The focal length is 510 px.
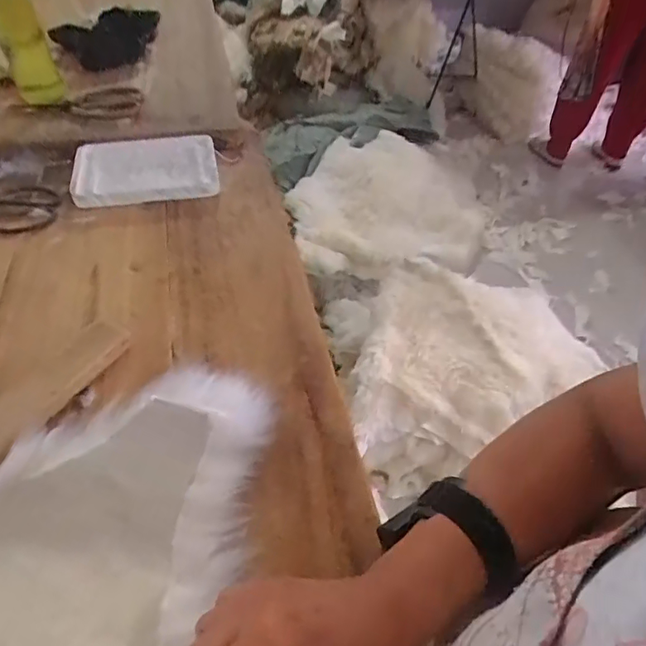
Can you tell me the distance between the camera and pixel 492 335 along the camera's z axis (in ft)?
4.17

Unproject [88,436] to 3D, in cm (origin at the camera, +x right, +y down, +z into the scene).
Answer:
(-19.9, 9.7, 43.4)

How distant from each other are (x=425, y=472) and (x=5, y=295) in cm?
103.5

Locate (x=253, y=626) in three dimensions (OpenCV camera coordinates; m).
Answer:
(-0.036, 0.159, 0.268)

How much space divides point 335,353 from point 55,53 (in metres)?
1.04

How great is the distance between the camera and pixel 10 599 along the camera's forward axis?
1.107 ft

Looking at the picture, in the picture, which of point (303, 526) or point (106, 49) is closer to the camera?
point (303, 526)

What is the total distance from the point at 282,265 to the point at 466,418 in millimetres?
760

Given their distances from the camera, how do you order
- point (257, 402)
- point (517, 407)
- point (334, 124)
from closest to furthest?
1. point (257, 402)
2. point (517, 407)
3. point (334, 124)

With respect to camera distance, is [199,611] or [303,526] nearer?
[199,611]

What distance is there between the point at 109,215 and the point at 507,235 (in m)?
2.09

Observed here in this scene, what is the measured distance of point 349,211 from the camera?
2124 mm

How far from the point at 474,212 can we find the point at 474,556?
2162mm

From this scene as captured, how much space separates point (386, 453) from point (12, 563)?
39.14 inches

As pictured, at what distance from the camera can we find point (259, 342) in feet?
1.73

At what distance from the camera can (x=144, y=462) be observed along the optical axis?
0.41 m

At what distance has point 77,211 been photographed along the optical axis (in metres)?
0.67

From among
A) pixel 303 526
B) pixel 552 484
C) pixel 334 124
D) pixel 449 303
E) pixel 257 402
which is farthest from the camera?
pixel 334 124

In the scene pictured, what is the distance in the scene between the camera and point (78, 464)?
0.41 meters

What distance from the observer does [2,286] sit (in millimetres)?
584

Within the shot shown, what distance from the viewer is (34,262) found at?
1.998 feet

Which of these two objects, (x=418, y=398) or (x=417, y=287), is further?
(x=417, y=287)

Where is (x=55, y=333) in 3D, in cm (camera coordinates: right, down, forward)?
(-27.8, 1.1, 53.2)
